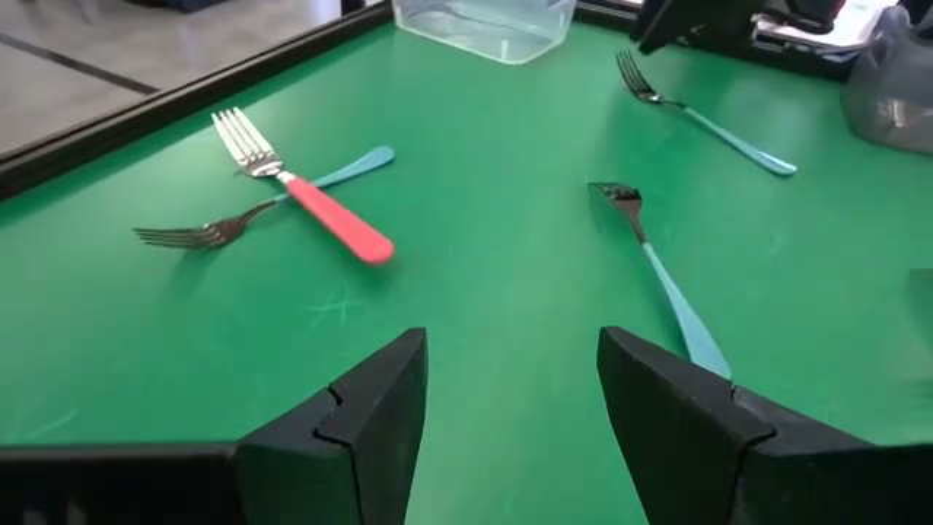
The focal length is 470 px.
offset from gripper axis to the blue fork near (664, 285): right by 10.2 cm; down by 4.8 cm
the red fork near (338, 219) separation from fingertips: 19.8 cm
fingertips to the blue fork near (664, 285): 19.5 cm
